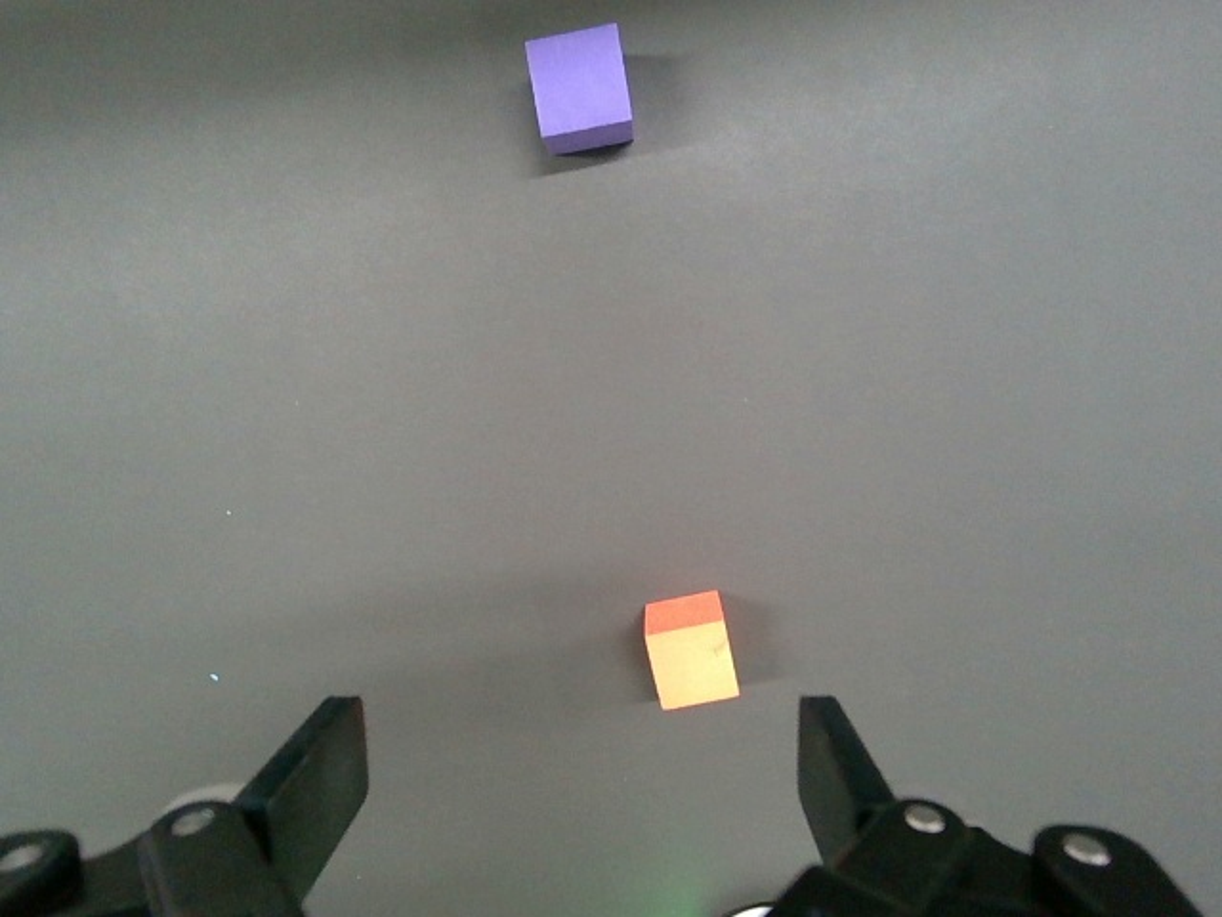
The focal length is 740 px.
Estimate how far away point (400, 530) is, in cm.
60.7
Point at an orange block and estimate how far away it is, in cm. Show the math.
Location: (690, 652)
Edges: (678, 596), (699, 703)
Apparent size = √((699 − 678)² + (703 − 596)²) = 109 px
Real size ≈ 8.4 cm
Distance from the camera = focal length × real size ÷ apparent size = 740 × 8.4 ÷ 109 = 57.0 cm
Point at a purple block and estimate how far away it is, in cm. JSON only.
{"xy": [579, 86], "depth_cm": 48.0}
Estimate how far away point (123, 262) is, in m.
0.572
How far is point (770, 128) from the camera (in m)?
0.532
